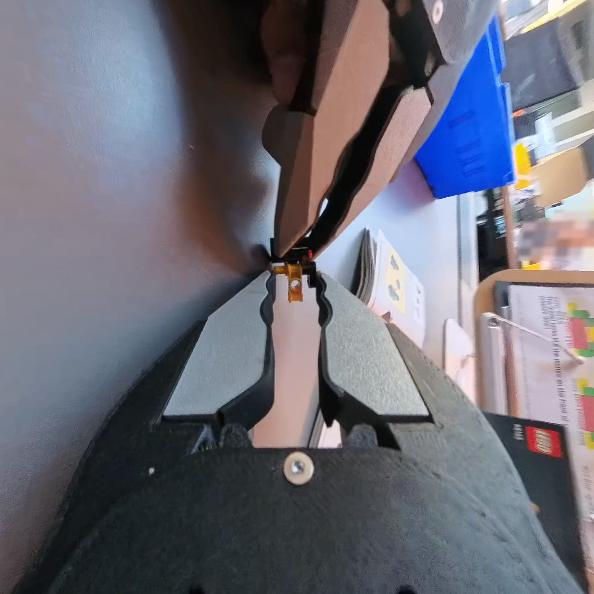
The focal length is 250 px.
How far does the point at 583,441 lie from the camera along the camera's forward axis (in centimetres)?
26.2

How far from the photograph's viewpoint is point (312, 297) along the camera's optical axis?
0.180 metres

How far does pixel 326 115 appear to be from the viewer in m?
0.096

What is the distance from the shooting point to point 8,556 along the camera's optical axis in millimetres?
73

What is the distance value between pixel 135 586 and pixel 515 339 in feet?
1.282

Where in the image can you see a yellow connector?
(294, 282)

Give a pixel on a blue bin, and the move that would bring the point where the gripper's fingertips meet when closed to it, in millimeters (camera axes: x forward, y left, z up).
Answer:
(466,135), offset (158, -212, 188)

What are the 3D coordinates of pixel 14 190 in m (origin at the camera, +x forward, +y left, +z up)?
(0.081, 0.092, 0.035)

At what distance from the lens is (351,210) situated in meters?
0.132

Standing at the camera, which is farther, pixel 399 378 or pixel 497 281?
pixel 497 281

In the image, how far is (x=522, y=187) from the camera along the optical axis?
5.699 ft

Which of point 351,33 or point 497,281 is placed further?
point 497,281

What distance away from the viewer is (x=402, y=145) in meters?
0.129

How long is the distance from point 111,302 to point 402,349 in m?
0.109

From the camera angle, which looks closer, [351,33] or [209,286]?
[351,33]

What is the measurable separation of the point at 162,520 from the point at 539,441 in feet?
0.975

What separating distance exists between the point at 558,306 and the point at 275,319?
0.358 metres

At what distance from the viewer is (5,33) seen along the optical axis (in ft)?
0.274

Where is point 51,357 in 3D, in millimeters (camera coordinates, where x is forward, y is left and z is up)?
(83, 82, -20)
